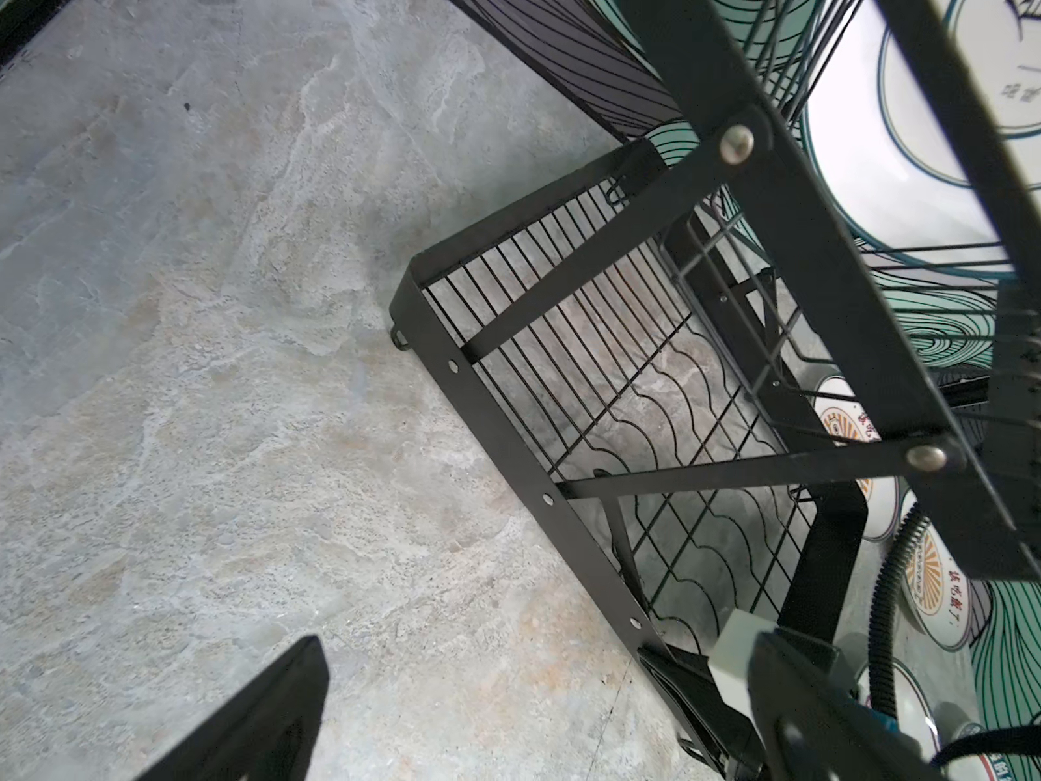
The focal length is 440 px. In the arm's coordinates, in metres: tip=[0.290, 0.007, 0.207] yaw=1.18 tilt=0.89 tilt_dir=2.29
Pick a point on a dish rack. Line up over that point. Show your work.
Dish rack: pixel (626, 327)
Spot straight below the gripper: (371, 589)
Gap right in the picture ~ 0.207 m
Gap up in the picture ~ 0.205 m
Picture right, in the arm's axes = (cos(yaw), sin(yaw)) = (cos(1.18), sin(1.18)) = (0.381, 0.925)
Picture up, in the arm's axes = (-sin(yaw), cos(yaw)) = (-0.925, 0.381)
Move = gap right * picture right + gap up * picture up = 0.207 * (0.381, 0.925) + 0.205 * (-0.925, 0.381) = (-0.111, 0.270) m
Goal = tip + move = (0.290, 0.007) + (-0.111, 0.270) = (0.179, 0.277) m
Length of the move = sqrt((-0.111)**2 + 0.270**2) = 0.292 m
Lined up before the move (within 0.02 m)? 0.292 >= 0.02, so no
